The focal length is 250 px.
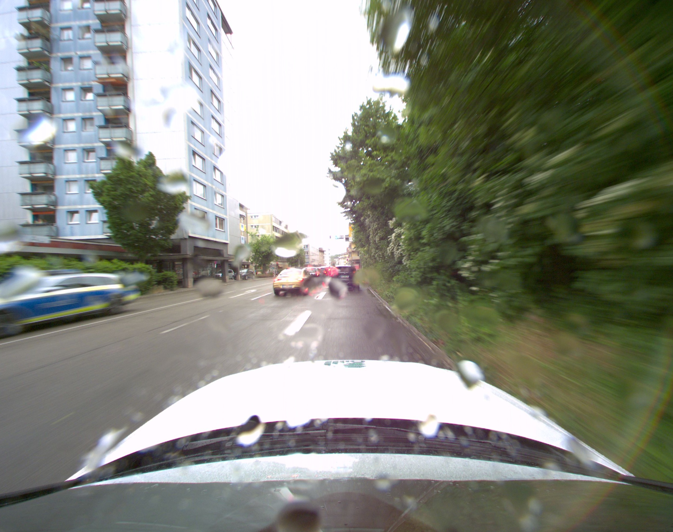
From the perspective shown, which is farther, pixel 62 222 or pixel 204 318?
pixel 62 222

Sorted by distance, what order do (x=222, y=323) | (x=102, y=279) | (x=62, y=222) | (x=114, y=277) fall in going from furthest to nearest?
1. (x=62, y=222)
2. (x=114, y=277)
3. (x=102, y=279)
4. (x=222, y=323)

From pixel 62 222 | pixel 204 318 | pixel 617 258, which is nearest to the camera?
pixel 617 258

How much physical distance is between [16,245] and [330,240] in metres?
39.6

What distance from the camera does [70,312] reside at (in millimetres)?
7442

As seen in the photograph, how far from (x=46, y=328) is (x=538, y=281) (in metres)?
11.8

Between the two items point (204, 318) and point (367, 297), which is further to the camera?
point (367, 297)

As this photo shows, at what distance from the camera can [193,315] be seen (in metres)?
8.19

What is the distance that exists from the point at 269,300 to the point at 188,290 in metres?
13.9

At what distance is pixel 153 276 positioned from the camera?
18249 mm

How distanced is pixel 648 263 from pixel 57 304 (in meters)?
11.5

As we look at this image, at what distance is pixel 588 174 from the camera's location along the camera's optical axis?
7.16ft

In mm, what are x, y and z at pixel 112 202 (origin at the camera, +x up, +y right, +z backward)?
(3968, -14853, -16331)

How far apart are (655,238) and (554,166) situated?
0.79 meters

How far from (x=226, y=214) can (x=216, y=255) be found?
4.97 m

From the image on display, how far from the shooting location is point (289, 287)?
1291 centimetres

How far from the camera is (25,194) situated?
22.1 meters

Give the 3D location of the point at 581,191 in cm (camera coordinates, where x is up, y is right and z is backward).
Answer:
(68, 227, -238)

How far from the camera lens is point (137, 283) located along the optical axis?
996 cm

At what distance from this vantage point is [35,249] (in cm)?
1316

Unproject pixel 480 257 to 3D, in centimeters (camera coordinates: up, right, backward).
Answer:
(12, 229, -414)

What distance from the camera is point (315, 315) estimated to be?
787 centimetres
